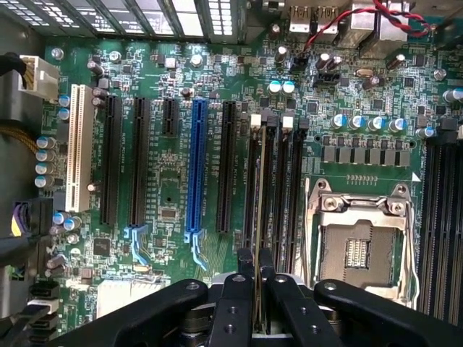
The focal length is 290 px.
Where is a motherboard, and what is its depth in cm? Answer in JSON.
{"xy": [197, 152], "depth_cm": 19.5}
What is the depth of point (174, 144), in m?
0.202
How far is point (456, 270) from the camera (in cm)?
19.6
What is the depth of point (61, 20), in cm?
18.1
